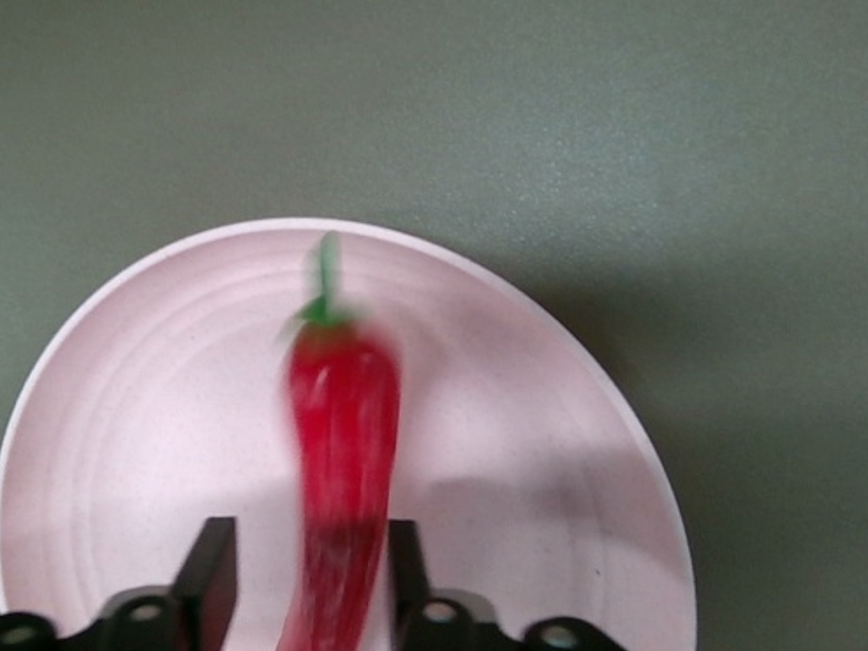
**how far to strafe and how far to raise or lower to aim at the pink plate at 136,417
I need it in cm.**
Left: 5.5cm, up: 2.3cm

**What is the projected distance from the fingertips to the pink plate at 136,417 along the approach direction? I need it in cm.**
4.3cm

